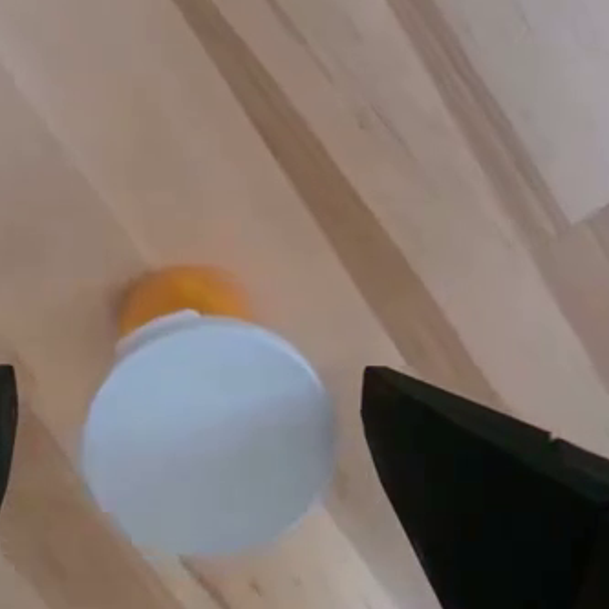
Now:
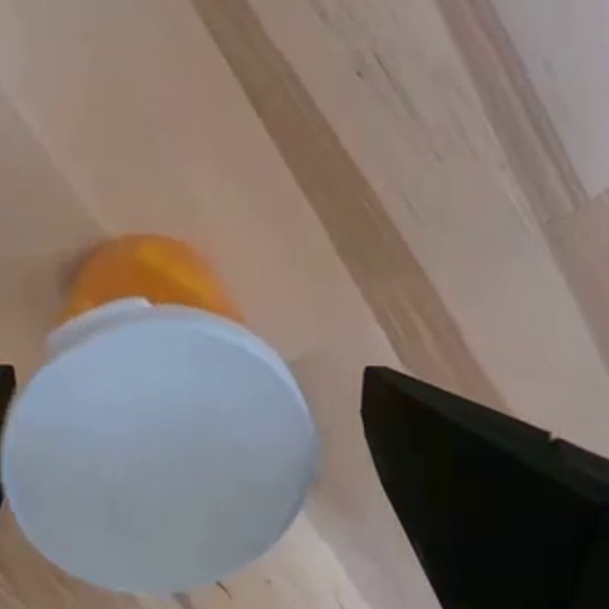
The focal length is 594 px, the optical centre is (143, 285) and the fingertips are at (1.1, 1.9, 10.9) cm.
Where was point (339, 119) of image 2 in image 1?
[346, 162]
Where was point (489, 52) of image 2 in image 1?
[473, 105]
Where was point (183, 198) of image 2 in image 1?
[214, 231]
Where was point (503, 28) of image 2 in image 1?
[485, 85]
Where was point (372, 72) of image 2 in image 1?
[373, 124]
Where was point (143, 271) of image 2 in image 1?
[182, 296]
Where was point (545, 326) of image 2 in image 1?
[540, 338]
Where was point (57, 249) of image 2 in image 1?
[107, 281]
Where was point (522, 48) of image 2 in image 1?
[502, 101]
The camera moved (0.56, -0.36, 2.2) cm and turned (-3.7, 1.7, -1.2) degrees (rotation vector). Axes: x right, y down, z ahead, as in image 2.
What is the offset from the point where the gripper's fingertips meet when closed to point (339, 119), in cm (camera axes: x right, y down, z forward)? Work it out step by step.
Match in image 1: (346, 162)
Lens distortion: small
Corrected for the turn = (346, 162) rotated by (3.7, -1.7, 1.2) degrees = (332, 127)
Disparity in y = 127 - 119 = 8 px, too small to triangulate
Depth ≈ 13.3 cm
Right of the camera = (x - centre x) · depth / focal length = (339 - 143) · 13.3 / 594 = 4.4 cm
Down from the camera = (y - centre y) · depth / focal length = (119 - 285) · 13.3 / 594 = -3.7 cm
From the fingertips = (right, down, depth) - fingertips = (4.4, -3.7, 13.3) - (1.1, 1.9, 10.9) = (3.3, -5.6, 2.4) cm
Would the fingertips close on that exact spot? no
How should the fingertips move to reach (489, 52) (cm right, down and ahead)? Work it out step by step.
Match in image 1: (473, 105)
Lens distortion: small
Corrected for the turn = (473, 105) rotated by (3.7, -1.7, 1.2) degrees = (461, 72)
Disparity in x = 461 - 489 = -28 px
Pixels from centre = 461 - 143 = 318 px
Depth = (focal length · move right - pixels from centre · move ahead) / disparity = (594 · 0.56 - 318 · 2.2) / (-28) = (332.64 - 699.6) / (-28) = -366.96 / (-28) = 13.1 cm
Right of the camera = (x - centre x) · depth / focal length = (489 - 143) · 13.1 / 594 = 7.6 cm
Down from the camera = (y - centre y) · depth / focal length = (52 - 285) · 13.1 / 594 = -5.1 cm
From the fingertips = (right, down, depth) - fingertips = (7.6, -5.1, 13.1) - (1.1, 1.9, 10.9) = (6.5, -7.0, 2.2) cm
Would the fingertips close on that exact spot? no
